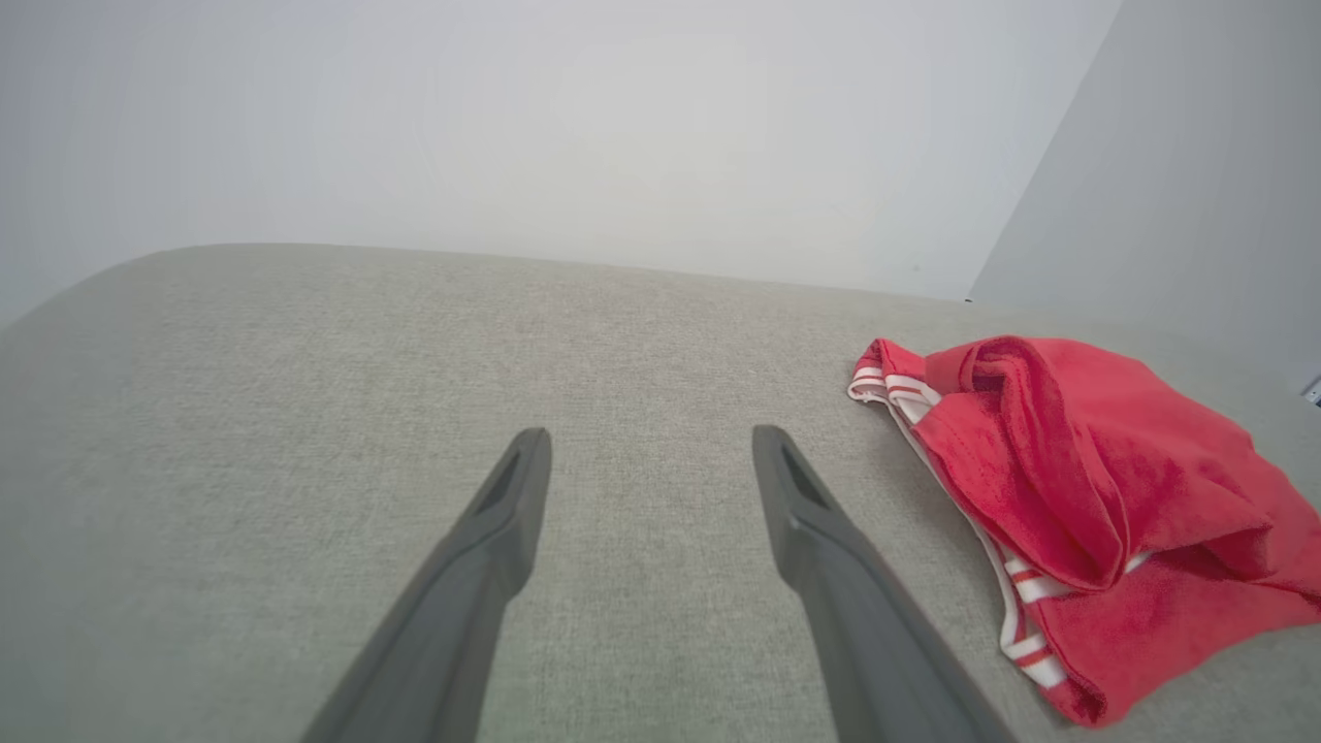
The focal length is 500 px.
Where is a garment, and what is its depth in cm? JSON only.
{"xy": [1093, 515], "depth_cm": 17.9}
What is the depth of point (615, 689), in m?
0.160
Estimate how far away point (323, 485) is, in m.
0.204
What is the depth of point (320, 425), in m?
0.230
